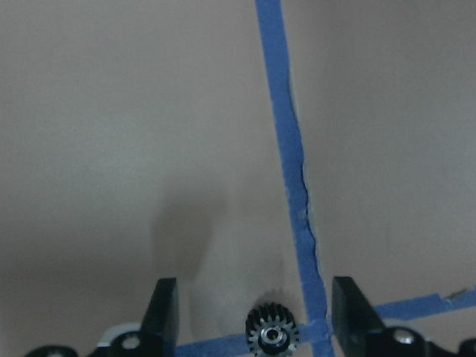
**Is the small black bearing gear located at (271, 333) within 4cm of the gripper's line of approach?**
Yes.

